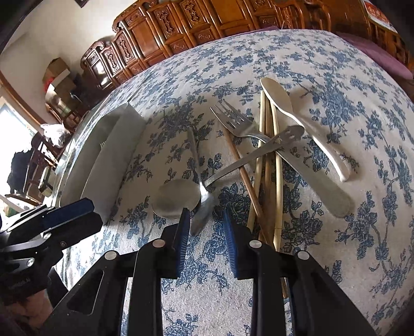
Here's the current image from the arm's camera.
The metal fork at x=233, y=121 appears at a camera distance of 18.2 centimeters.
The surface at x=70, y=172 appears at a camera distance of 22.1 centimeters.
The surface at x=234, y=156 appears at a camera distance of 15.7 centimeters.
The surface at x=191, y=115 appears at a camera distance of 22.5 centimeters.
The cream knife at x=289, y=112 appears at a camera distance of 15.0 centimeters.
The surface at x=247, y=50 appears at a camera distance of 29.0 centimeters.
